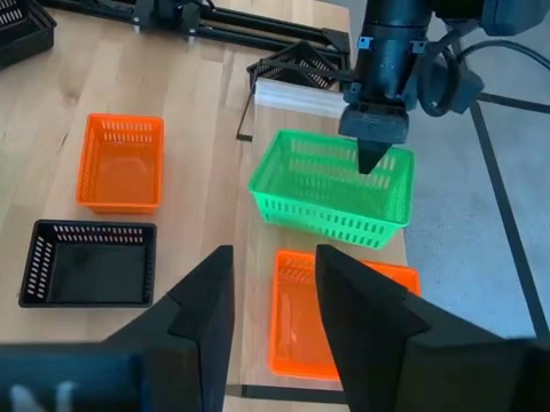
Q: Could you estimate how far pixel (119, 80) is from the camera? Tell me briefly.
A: Close to 25.4 inches.
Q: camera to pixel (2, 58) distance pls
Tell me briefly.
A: 22.6 inches.
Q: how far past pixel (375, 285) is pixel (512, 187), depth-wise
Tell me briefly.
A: 77.7 inches behind.
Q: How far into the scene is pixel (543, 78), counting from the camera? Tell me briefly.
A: Estimated at 101.3 inches.
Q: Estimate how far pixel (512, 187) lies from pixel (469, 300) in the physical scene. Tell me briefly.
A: Around 29.6 inches.
